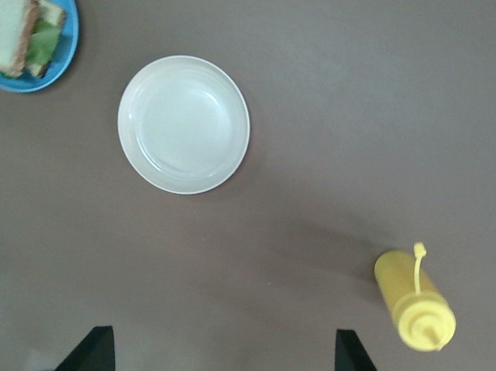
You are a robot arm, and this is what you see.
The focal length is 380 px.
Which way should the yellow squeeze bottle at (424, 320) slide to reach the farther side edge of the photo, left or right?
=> Left.
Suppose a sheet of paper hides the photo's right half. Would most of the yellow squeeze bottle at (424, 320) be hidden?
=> Yes.
